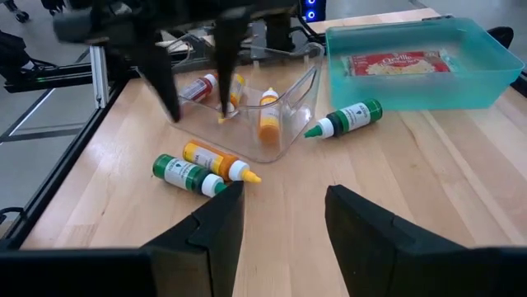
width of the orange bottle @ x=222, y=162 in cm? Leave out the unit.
3
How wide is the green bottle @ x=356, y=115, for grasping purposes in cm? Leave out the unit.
3
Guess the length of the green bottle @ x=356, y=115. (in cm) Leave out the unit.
12
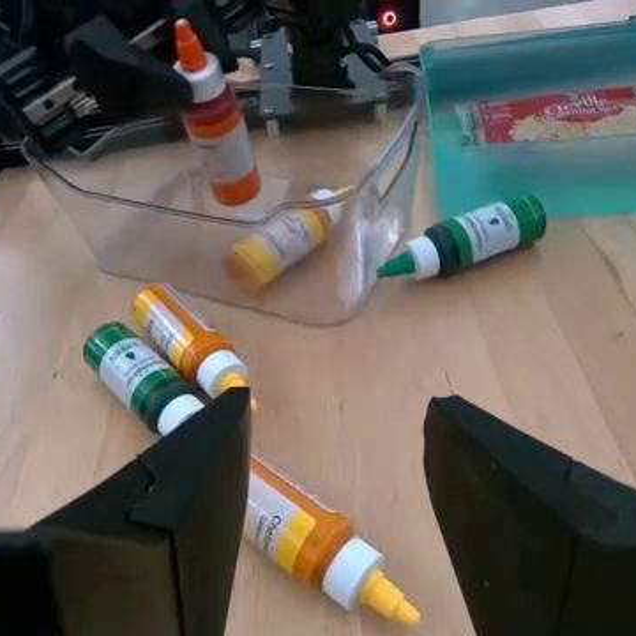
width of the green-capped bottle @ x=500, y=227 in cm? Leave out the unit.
3
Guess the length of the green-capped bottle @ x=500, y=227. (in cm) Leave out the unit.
12
